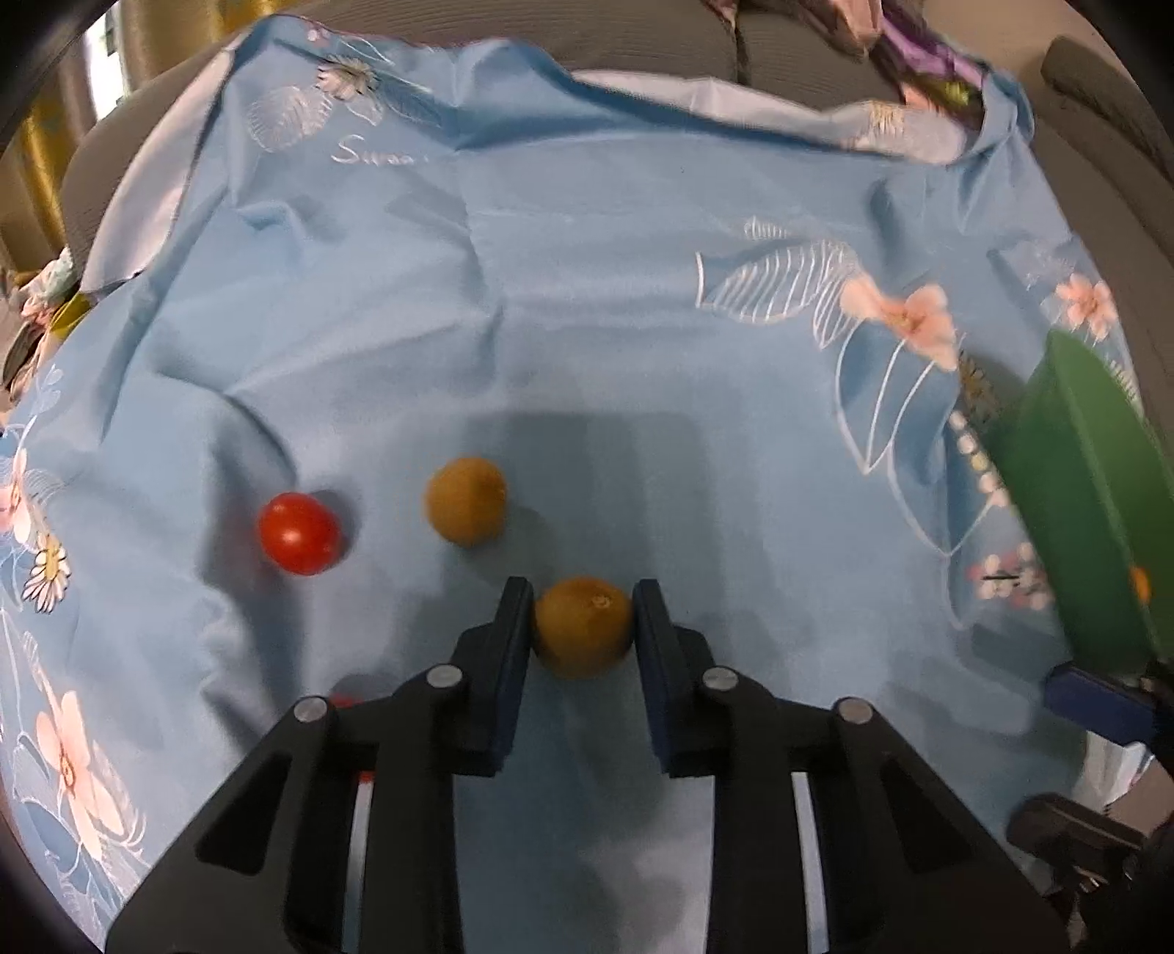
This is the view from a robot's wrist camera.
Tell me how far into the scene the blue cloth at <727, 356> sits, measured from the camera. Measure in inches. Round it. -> ~6 in.
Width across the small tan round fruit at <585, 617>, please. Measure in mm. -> ~22 mm.
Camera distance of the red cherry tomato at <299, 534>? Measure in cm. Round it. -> ~10 cm.
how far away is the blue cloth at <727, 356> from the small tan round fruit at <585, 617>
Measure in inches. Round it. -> ~5 in.
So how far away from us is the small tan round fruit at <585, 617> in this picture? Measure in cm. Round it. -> ~10 cm.
